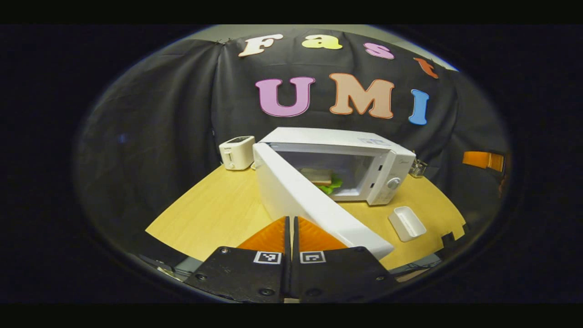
From where this photo was taken, how far away is the spot at pixel <311, 97>? Measure in centimeters. Roughly is fine. Leave out the unit.
65
Is it the case that the spot at pixel <376, 132> is closer to the camera than the spot at pixel <249, 252>? (yes/no)
No
How do the spot at pixel <266, 212> and the spot at pixel <279, 64> compare, which is closer to the camera?
spot at pixel <266, 212>
I want to know how far the spot at pixel <253, 82> is from the camera. Measure in centimeters. Roughly is fine. Leave out the unit.
68
Tell me how far into the scene the spot at pixel <368, 127> sits, measured from the camera. Measure in centimeters. Roughly is fine. Leave out the unit.
68
Estimate how far the spot at pixel <376, 132> lies from the spot at pixel <266, 212> in the physical scene. Measure in centimeters. Roughly is fine. Leave out the unit.
72
